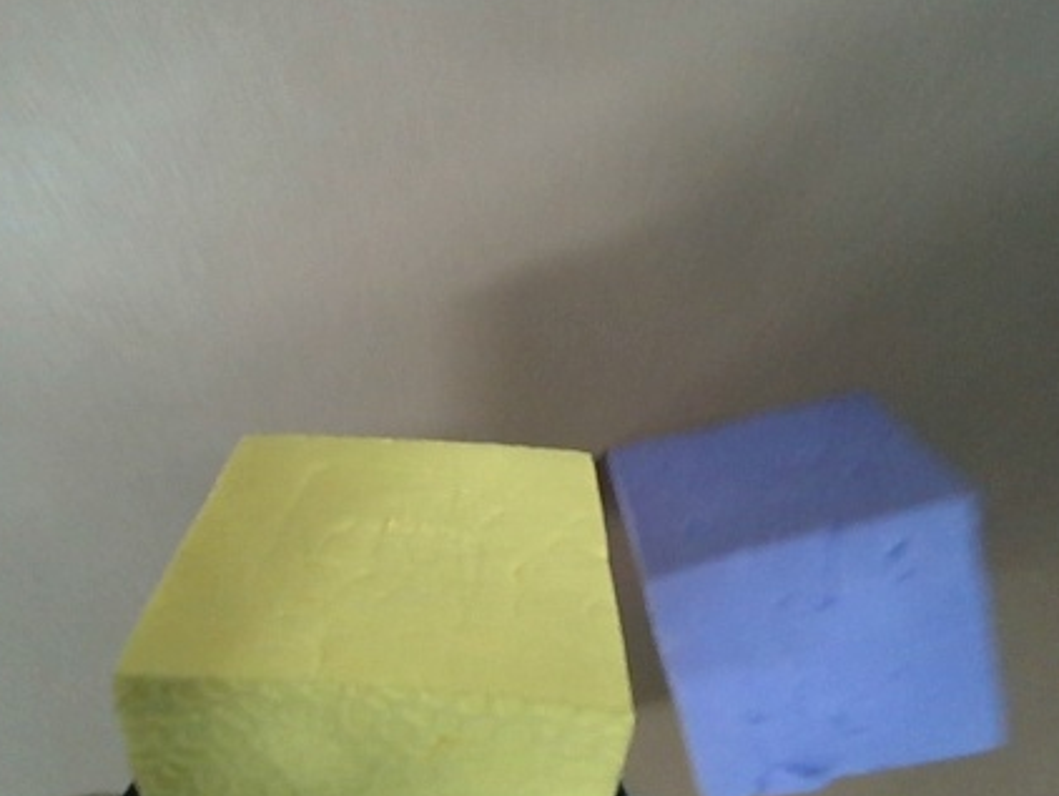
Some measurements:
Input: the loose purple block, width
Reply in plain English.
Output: Best guess: 0.063 metres.
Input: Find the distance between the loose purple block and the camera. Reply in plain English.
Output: 0.185 metres, roughly.
